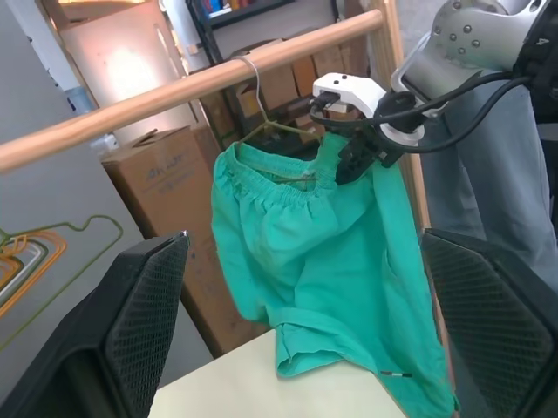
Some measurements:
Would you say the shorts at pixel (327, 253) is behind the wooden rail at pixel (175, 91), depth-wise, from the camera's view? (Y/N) Y
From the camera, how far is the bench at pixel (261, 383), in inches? 14.7 in
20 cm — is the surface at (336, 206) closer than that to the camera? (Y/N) N
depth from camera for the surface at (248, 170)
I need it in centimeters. 43.4 cm
